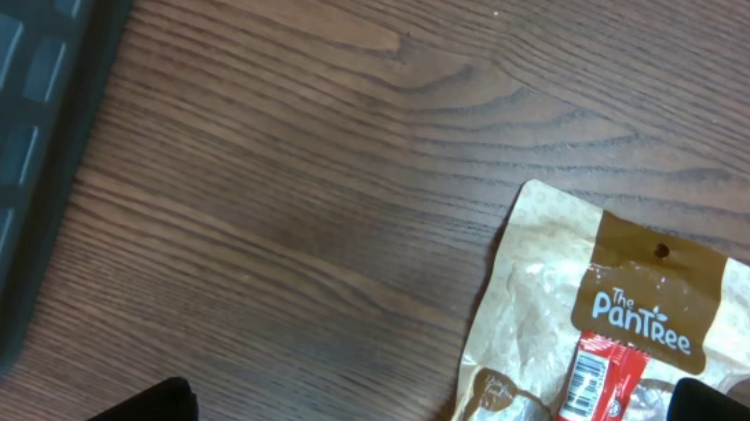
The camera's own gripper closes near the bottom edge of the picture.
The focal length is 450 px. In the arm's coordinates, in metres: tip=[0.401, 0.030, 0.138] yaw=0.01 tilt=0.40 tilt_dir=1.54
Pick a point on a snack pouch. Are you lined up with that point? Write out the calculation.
Snack pouch: pixel (608, 278)
Going straight down, the gripper lands at: (418, 293)
Offset right in the picture ≈ 0.093 m
Offset up in the picture ≈ 0.011 m
Picture right, in the arm's axes = (cos(yaw), sin(yaw)) = (cos(0.01), sin(0.01)) = (1.000, 0.010)
Picture up, in the arm's axes = (-sin(yaw), cos(yaw)) = (-0.010, 1.000)
Move = offset right × picture right + offset up × picture up = 0.093 × (1.000, 0.010) + 0.011 × (-0.010, 1.000) = (0.093, 0.012) m
Target = tip + move = (0.401, 0.030) + (0.093, 0.012) = (0.494, 0.042) m
Distance to move = √(0.093² + 0.012²) = 0.094 m
Lined up (within 0.02 m)? 0.094 ≥ 0.02, so no
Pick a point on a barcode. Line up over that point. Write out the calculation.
Barcode: pixel (591, 366)
Going straight down, the gripper lands at: (418, 293)
Offset right in the picture ≈ 0.082 m
Offset up in the picture ≈ -0.030 m
Picture right, in the arm's axes = (cos(yaw), sin(yaw)) = (cos(0.01), sin(0.01)) = (1.000, 0.010)
Picture up, in the arm's axes = (-sin(yaw), cos(yaw)) = (-0.010, 1.000)
Move = offset right × picture right + offset up × picture up = 0.082 × (1.000, 0.010) + (-0.030) × (-0.010, 1.000) = (0.082, -0.029) m
Target = tip + move = (0.401, 0.030) + (0.082, -0.029) = (0.483, 0.001) m
Distance to move = √(0.082² + (-0.029)²) = 0.087 m
Lined up to begin with (within 0.02 m)? 0.087 ≥ 0.02, so no
